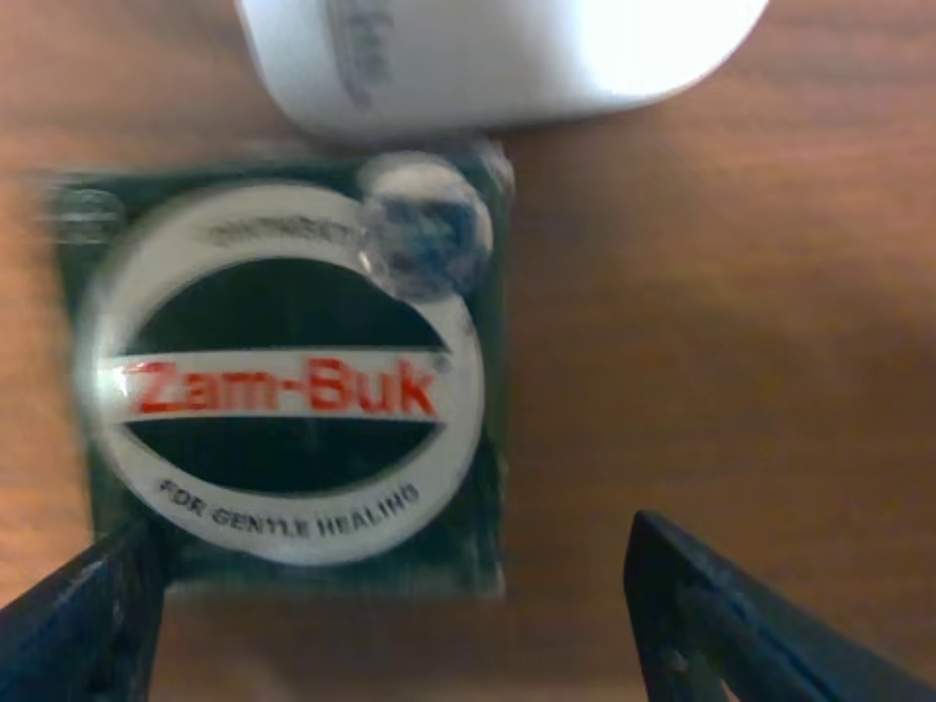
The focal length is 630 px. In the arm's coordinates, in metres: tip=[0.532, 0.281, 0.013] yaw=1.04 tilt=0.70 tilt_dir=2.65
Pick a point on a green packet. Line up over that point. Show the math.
Green packet: at (283, 283)
Going straight down, the gripper lands at: (387, 580)
Offset right in the image: about -0.014 m
Offset up in the image: about 0.040 m
Image right, in the arm's axes = (cos(yaw), sin(yaw)) = (cos(1.04), sin(1.04)) = (0.506, 0.862)
Image up, in the arm's axes = (-sin(yaw), cos(yaw)) = (-0.862, 0.506)
Move = offset right * image right + offset up * image up = -0.014 * (0.506, 0.862) + 0.040 * (-0.862, 0.506) = (-0.042, 0.008) m
New position = tip + move = (0.532, 0.281) + (-0.042, 0.008) = (0.490, 0.289) m
Distance to move = sqrt((-0.042)^2 + 0.008^2) = 0.043 m
Lined up before the move (within 0.02 m)? 0.043 >= 0.02, so no
